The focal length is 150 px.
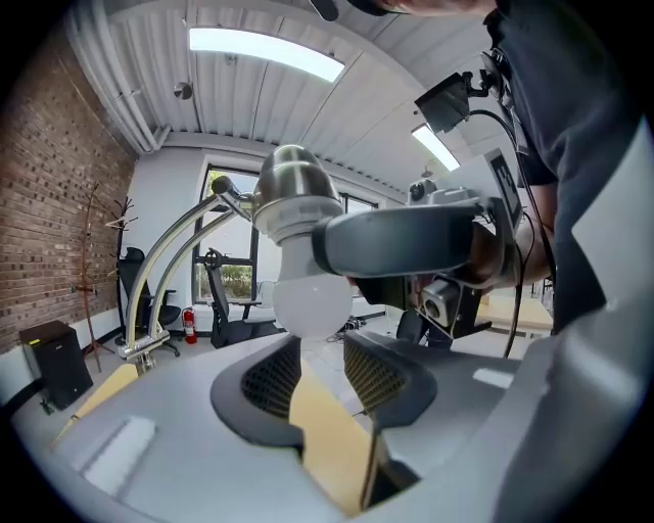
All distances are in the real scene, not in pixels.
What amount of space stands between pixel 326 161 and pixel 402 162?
1.38 m

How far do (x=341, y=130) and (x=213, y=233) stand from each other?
94.67 inches

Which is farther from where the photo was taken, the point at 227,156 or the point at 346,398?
the point at 227,156

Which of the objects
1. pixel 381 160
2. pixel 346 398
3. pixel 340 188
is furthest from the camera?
pixel 340 188

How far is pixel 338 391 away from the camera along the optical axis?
3.366 feet

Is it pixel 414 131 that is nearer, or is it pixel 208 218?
pixel 414 131

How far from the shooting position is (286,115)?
1523 millimetres

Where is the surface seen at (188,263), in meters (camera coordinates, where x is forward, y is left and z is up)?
(1.712, 1.835, -0.081)

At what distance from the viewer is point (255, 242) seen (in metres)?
2.31

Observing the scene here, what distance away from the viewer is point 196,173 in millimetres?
1681

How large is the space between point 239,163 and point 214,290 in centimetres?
214.4

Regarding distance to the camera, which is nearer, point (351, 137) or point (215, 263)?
point (215, 263)

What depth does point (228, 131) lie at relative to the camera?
166.2cm

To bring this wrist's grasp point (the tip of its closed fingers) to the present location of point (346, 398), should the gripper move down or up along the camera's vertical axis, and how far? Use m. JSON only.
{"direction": "down", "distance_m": 1.064}

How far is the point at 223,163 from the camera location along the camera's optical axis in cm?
200.2

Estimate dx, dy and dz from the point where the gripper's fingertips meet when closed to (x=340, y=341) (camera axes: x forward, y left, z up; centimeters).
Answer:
(185.2, -24.5, -112.1)

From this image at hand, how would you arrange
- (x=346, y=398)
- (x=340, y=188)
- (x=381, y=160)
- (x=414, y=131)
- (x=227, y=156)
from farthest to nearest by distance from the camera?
1. (x=340, y=188)
2. (x=381, y=160)
3. (x=227, y=156)
4. (x=414, y=131)
5. (x=346, y=398)

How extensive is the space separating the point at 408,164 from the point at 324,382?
3433mm

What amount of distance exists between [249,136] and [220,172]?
2.492ft

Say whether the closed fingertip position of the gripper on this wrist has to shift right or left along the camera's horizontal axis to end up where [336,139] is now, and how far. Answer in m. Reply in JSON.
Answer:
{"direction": "right", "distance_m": 0.205}

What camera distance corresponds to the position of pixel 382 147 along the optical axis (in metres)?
2.03

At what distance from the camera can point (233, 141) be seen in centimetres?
178.5

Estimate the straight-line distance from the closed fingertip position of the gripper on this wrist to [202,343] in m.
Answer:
2.29

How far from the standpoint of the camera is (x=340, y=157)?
241.7 cm

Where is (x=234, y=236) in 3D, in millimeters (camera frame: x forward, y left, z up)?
(2181, 1362, 322)

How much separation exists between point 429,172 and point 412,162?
0.39m

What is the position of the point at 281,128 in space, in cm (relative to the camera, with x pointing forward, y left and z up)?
(174.3, 57.4, 181.6)
